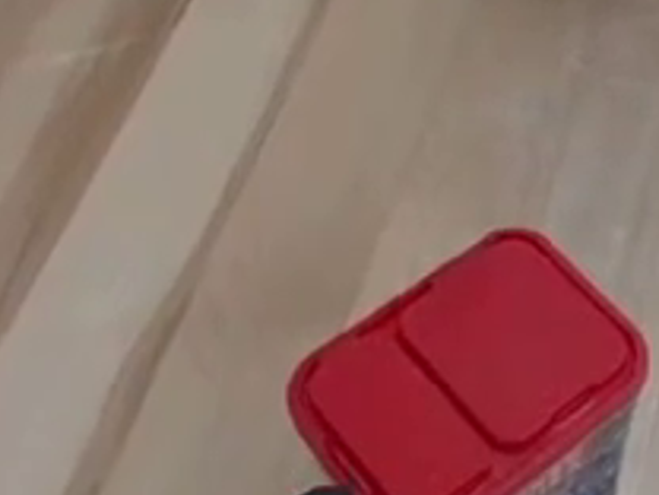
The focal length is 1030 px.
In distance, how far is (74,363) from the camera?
1.019 ft

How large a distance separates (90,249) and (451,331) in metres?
0.158

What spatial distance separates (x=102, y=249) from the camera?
330 millimetres

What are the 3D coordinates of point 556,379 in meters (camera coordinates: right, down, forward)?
(0.044, 0.026, 0.195)

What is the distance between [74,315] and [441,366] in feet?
0.495

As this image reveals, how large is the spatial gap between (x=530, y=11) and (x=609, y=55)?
0.034 metres

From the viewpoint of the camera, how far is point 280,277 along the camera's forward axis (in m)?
0.316

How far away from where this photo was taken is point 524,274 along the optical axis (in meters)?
0.209

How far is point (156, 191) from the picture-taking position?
33.9 centimetres

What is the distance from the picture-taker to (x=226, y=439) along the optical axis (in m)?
0.289

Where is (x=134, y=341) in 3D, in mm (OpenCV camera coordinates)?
(-54, 28, 311)

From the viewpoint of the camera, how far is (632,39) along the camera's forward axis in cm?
34.6

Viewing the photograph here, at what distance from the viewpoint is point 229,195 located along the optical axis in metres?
0.334

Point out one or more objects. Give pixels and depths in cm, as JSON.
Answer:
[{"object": "red tin", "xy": [473, 423], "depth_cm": 19.4}]
